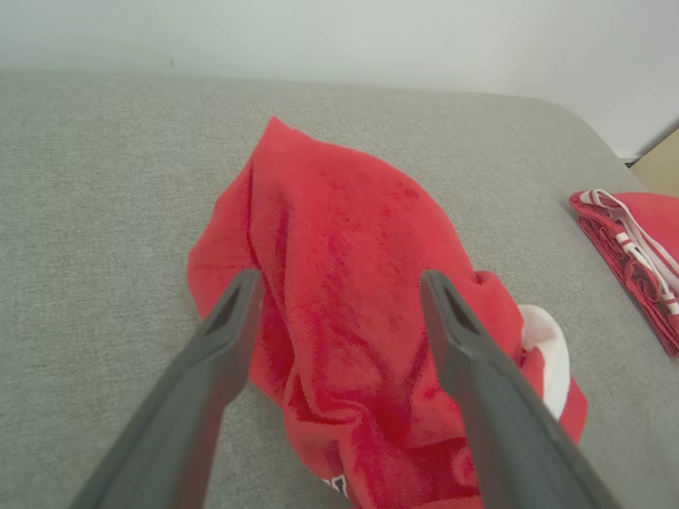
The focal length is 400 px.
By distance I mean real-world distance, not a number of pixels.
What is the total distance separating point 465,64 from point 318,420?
2.115 ft

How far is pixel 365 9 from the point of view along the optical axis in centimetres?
49.4

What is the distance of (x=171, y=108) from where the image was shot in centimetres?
28.1

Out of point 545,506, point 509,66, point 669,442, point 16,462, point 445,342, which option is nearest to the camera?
point 545,506

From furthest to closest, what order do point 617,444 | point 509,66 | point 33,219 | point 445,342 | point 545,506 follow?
point 509,66 > point 617,444 > point 33,219 > point 445,342 > point 545,506

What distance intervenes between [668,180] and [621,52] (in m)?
0.579

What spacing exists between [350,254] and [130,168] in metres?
0.167

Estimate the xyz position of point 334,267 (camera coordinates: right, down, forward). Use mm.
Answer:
(-2, 5, 143)

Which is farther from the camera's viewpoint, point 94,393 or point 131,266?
point 131,266

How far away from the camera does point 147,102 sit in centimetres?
27.7

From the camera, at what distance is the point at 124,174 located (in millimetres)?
229

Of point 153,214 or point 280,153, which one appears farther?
point 153,214

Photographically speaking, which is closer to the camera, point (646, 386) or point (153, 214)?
point (153, 214)

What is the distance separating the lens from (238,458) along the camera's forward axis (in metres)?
0.166

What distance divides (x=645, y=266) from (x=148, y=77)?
0.431 m

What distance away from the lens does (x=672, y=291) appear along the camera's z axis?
0.317 meters

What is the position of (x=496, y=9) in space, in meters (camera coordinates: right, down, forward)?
(0.225, -0.352, 0.564)

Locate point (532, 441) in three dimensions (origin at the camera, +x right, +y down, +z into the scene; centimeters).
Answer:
(3.1, 3.0, 6.2)

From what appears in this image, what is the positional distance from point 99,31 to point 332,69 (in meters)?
0.284

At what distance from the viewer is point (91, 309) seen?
17.6 centimetres

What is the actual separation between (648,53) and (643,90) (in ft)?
0.389

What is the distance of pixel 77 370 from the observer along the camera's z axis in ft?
0.528

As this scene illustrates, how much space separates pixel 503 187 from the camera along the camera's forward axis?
1.155 feet
